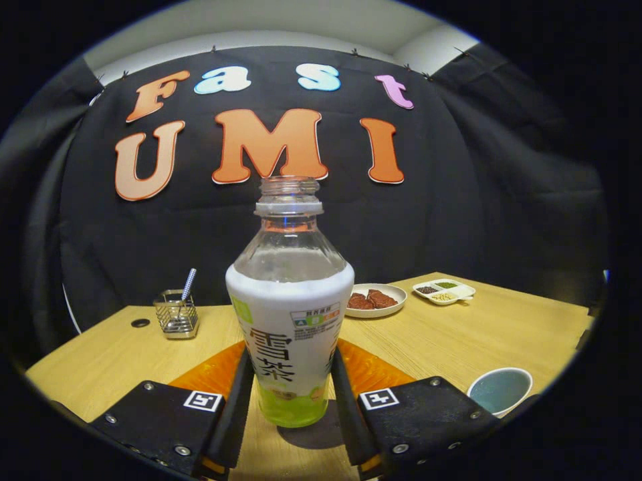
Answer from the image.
* **the spot at pixel (450,367) distance to camera:** 0.227 m
* **the wooden worktop at (461,334) camera depth:** 0.312 m
* **real distance the wooden worktop at (461,334) to the uncapped plastic bottle at (290,314):** 0.398 m
* **depth to the orange coaster at (374,370):** 0.095 m
* **the spot at pixel (404,378) depth value:** 0.083 m
* **depth at the uncapped plastic bottle at (290,314):** 0.082 m
* **the spot at pixel (404,360) camera distance:** 0.268 m
